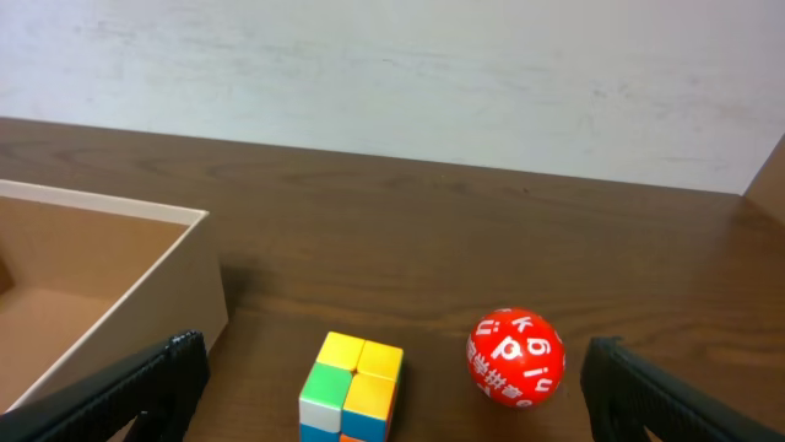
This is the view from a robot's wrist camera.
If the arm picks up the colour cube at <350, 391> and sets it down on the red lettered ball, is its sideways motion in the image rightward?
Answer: Yes
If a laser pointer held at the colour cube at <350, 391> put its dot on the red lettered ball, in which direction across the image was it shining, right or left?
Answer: Right
